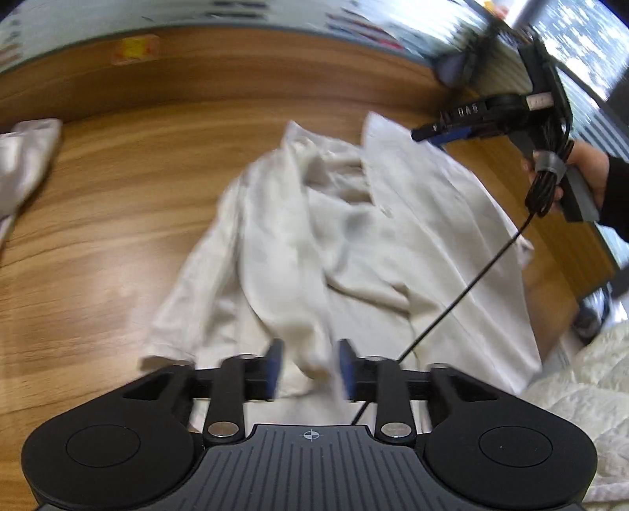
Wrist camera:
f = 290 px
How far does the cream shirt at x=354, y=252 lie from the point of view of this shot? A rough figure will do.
~0.31 m
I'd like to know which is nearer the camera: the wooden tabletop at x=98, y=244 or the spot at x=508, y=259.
The wooden tabletop at x=98, y=244
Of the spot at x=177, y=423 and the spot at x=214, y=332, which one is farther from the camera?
The spot at x=214, y=332
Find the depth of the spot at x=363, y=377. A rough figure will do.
~0.09 m
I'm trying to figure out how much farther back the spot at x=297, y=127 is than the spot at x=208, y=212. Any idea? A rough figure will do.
~0.11 m
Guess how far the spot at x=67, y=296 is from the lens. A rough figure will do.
~0.20 m
